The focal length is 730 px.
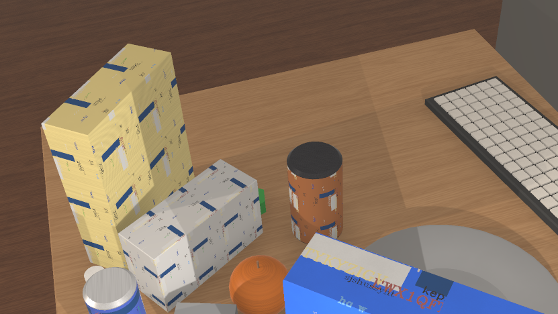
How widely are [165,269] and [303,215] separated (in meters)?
0.179

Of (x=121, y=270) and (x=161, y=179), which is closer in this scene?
(x=121, y=270)

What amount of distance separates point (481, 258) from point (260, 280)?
27.2cm

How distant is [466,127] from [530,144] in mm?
91

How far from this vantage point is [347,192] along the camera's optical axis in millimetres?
985

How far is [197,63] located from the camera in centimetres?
292.7

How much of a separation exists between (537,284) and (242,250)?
1.157ft

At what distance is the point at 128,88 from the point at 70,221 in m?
0.258

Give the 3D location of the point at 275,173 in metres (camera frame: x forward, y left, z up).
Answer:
(1.024, 0.005, -0.023)

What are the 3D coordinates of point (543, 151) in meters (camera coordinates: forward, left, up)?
(0.998, -0.363, 0.008)

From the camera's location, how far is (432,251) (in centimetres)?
88.3

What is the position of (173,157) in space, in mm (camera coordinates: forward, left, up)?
(927, 134, 0)

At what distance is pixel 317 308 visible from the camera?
52.0 centimetres

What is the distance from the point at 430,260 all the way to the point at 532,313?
1.290 feet

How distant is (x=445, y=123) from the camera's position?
107.5 centimetres

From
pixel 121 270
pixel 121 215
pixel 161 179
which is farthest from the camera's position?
pixel 161 179

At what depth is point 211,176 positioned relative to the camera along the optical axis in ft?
2.911

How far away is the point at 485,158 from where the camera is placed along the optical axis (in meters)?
1.002

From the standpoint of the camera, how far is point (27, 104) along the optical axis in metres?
2.787

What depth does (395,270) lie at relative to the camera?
1.706 ft

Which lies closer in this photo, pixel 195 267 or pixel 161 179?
pixel 195 267

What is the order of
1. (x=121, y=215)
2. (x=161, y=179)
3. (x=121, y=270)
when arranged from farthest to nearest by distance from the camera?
1. (x=161, y=179)
2. (x=121, y=215)
3. (x=121, y=270)
